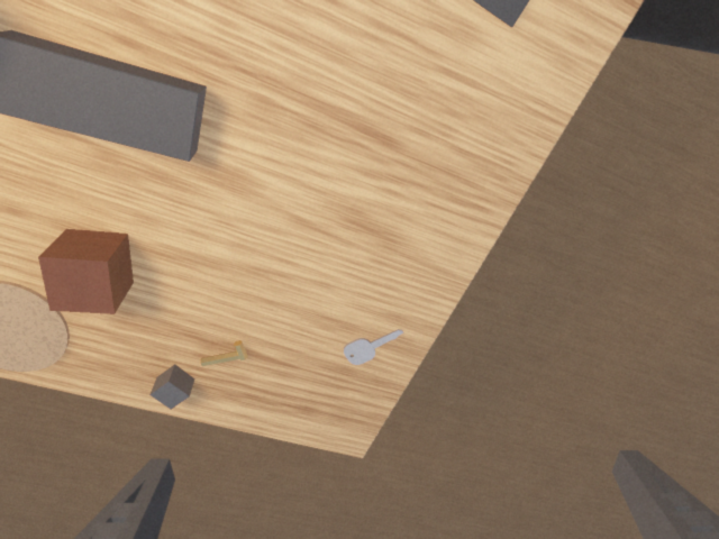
| the coaster near (29, 329) range from camera | 43.0cm. |
| the cube near (87, 271) depth estimate | 35.9cm. |
| nearest pick (the hex key near (226, 356), the block near (99, 97)) | The block. |
| the hex key near (226, 356) to the point at (93, 194) straight line | 17.9cm. |
| distance camera to the point at (517, 243) | 141.7cm. |
| the block near (99, 97)–the cube near (87, 271) distance | 12.3cm. |
| closer to camera (the point at (622, 58) vs the point at (7, 375)) | The point at (7, 375). |
| distant one of the point at (402, 514), the point at (93, 194) | The point at (402, 514). |
